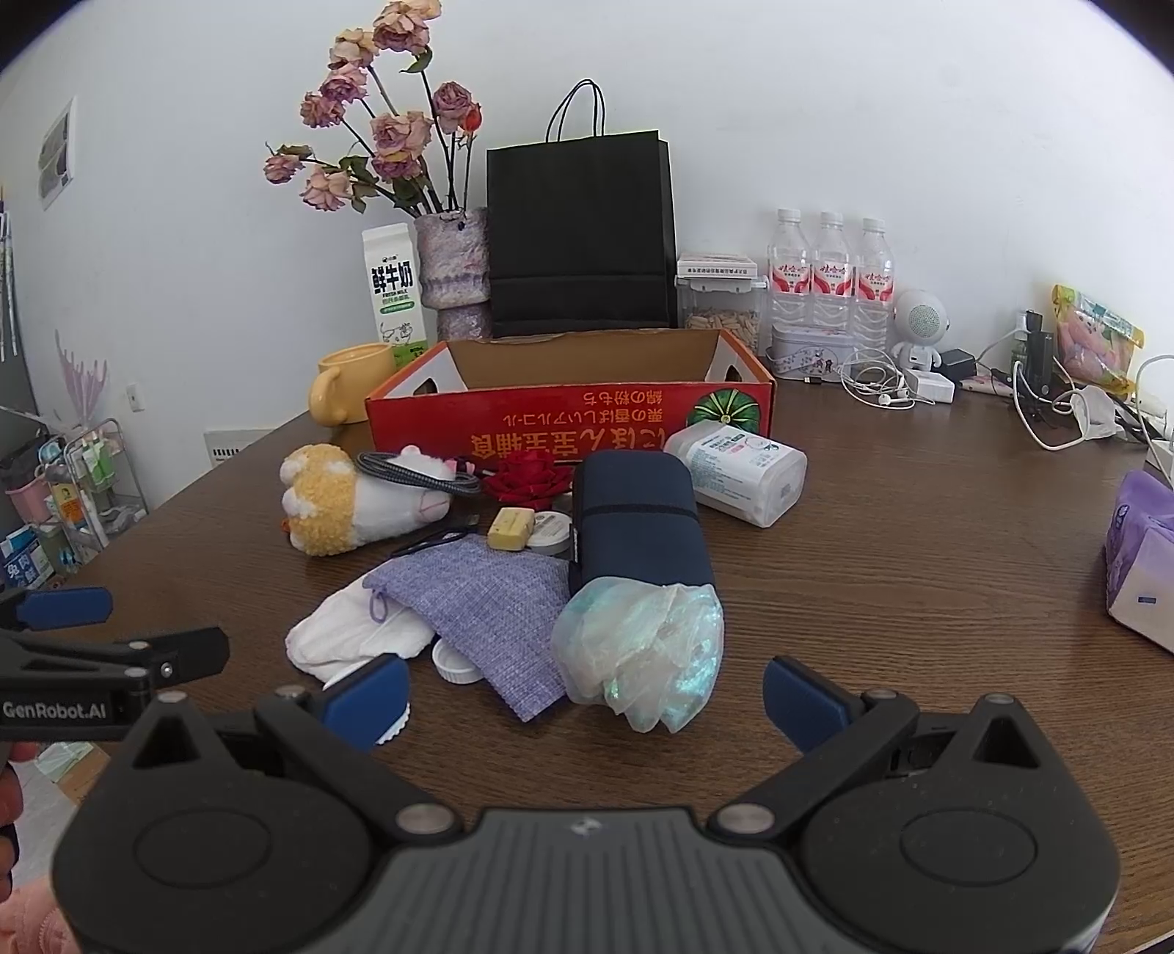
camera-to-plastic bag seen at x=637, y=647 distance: 19.2 cm.
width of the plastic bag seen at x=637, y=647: 6.5 cm.
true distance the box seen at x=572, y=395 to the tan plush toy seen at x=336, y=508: 19.0 cm.
